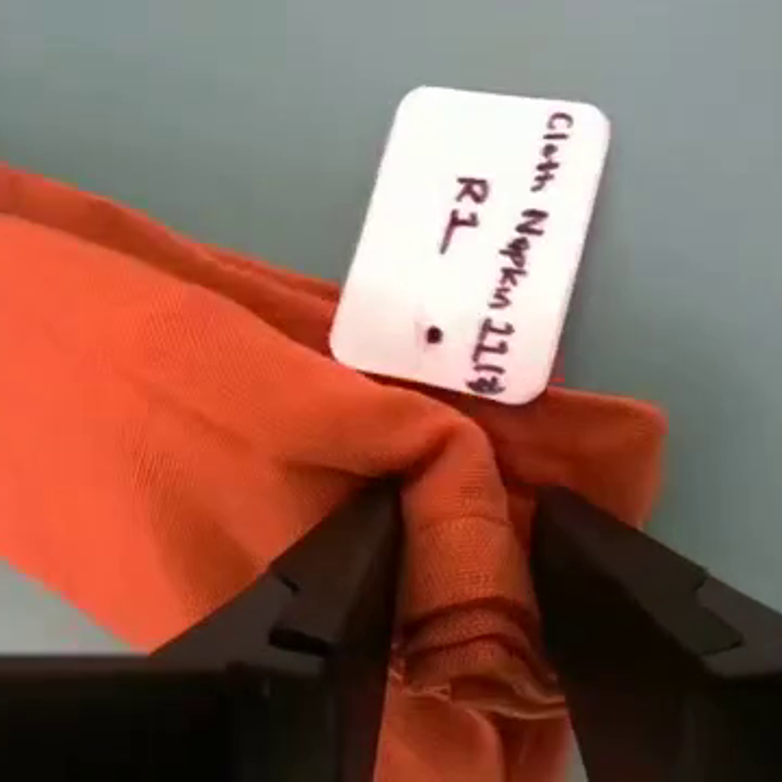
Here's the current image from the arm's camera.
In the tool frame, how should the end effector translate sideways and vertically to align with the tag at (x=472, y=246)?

right: 0.3 centimetres, then up: 3.7 centimetres

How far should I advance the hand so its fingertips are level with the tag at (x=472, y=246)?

3.0 centimetres

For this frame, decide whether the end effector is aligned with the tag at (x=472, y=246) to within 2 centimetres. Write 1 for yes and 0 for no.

0

